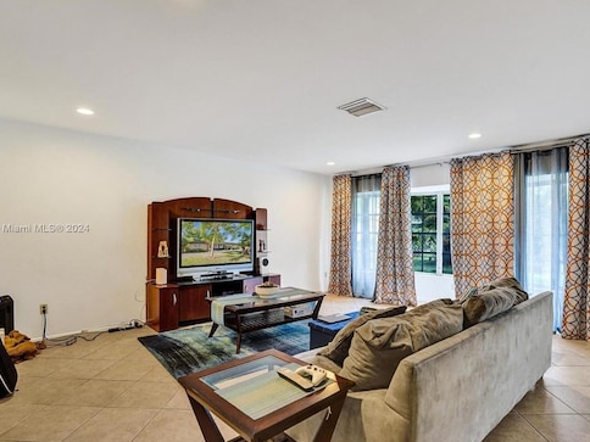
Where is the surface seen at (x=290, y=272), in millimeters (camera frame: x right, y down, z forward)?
(-53, 941, 6124)

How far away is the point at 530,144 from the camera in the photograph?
3.92 m

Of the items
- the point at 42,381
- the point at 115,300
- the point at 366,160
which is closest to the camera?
the point at 42,381

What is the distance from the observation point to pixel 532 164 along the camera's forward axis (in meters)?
3.98

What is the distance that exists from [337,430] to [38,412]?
2.12 meters

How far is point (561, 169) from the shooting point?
375cm

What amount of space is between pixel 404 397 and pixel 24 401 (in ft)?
8.94

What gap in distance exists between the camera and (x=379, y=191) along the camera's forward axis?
5776 millimetres

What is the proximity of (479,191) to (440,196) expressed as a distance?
884 millimetres

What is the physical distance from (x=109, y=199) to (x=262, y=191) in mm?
2245

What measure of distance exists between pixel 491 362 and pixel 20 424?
115 inches

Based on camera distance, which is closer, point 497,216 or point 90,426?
point 90,426

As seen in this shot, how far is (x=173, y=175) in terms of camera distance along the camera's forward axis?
482 centimetres

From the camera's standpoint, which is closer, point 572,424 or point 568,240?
point 572,424

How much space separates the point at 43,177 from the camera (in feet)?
12.9

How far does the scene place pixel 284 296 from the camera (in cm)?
384

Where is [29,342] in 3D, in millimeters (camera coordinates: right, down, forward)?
(-2515, 1173, 3416)

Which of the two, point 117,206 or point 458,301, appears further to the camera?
point 117,206

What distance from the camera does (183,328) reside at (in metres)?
4.26

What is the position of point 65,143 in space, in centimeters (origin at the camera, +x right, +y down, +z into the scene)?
(-257, -87, 405)

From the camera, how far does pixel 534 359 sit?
2.29 meters

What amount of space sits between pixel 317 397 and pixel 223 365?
0.56 m

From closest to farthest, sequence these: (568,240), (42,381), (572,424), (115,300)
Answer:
(572,424)
(42,381)
(568,240)
(115,300)
